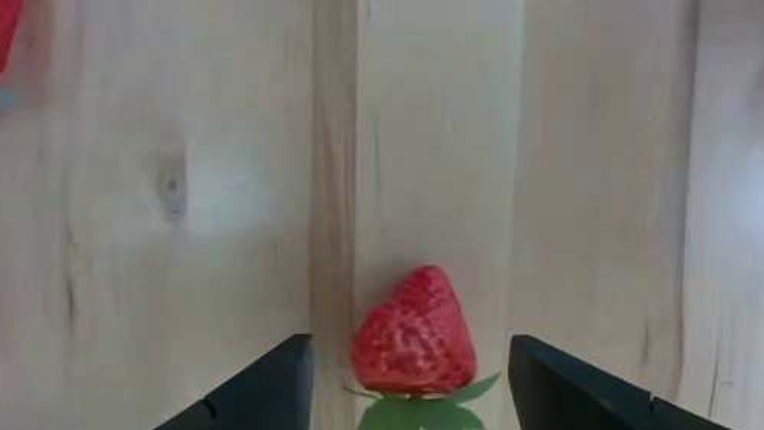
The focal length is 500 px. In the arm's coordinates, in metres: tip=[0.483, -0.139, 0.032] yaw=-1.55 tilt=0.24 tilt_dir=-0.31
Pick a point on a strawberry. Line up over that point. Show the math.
Strawberry: at (415, 334)
Where the gripper would land: (418, 343)
Offset right in the image ≈ -0.001 m
Offset up in the image ≈ 0.002 m
Image right, in the arm's axes = (cos(yaw), sin(yaw)) = (cos(-1.55), sin(-1.55)) = (0.021, -1.000)
Image up, in the arm's axes = (-sin(yaw), cos(yaw)) = (1.000, 0.021)
Move = offset right × image right + offset up × image up = -0.001 × (0.021, -1.000) + 0.002 × (1.000, 0.021) = (0.002, 0.001) m
Target = tip + move = (0.483, -0.139) + (0.002, 0.001) = (0.485, -0.138) m
Distance to move = √(0.002² + 0.001²) = 0.002 m
Lined up before the move (within 0.02 m)? 0.002 < 0.02, so yes
